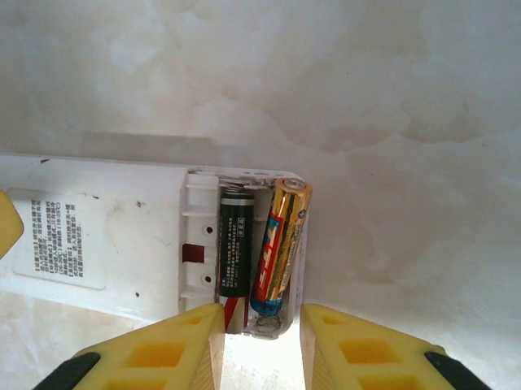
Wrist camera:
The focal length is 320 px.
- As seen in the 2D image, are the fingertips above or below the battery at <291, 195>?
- Below
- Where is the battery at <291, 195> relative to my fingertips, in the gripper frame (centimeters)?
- 0.8 cm right, 3.6 cm up and 0.8 cm forward
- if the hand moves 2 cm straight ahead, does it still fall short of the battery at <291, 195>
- No
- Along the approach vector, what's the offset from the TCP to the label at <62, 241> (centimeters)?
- 2.2 cm
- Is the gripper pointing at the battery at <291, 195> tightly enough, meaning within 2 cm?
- No
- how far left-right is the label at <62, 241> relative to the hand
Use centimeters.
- 6.8 cm left
